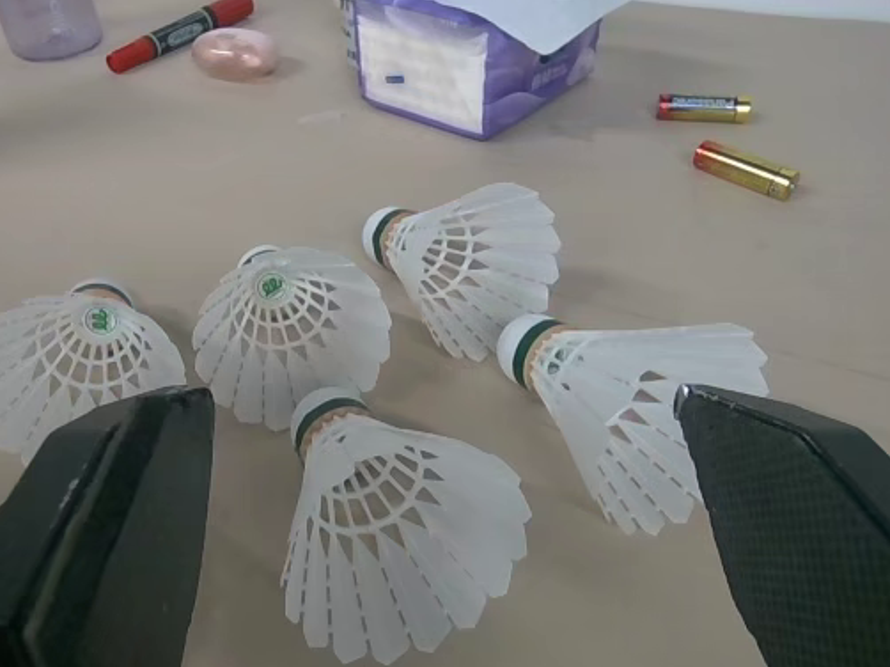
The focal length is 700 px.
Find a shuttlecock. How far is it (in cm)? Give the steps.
Location: (408, 522)
Endpoints: (293, 523), (523, 536)
Span in the image = sqrt((523 - 293)**2 + (536 - 523)**2) = 230 px
Physical span ~ 5.9 cm
Depth = focal length * physical span / span in the image = 700 * 5.9 / 230 = 18.0 cm
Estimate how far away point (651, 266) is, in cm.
27.8
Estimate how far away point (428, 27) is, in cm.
36.1
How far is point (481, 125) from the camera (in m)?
0.368
